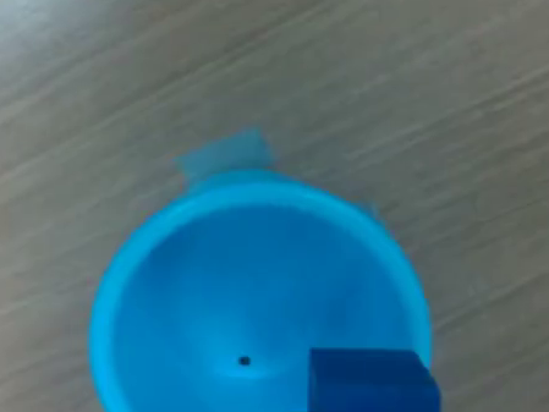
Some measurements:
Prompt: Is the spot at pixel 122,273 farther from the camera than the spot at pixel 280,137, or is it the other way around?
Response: spot at pixel 280,137

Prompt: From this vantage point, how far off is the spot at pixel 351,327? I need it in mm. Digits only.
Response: 271

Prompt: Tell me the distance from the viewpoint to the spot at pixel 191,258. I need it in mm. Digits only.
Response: 280

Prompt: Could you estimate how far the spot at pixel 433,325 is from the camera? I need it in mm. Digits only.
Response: 301

